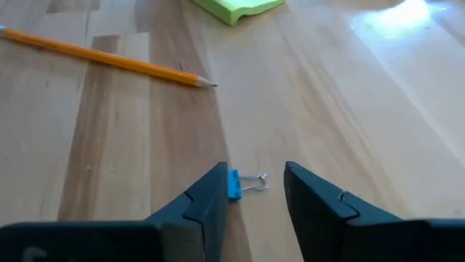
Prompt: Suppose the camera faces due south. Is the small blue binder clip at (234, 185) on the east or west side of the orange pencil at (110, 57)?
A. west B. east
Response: A

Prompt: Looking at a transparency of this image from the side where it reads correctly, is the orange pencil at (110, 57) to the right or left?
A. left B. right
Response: A

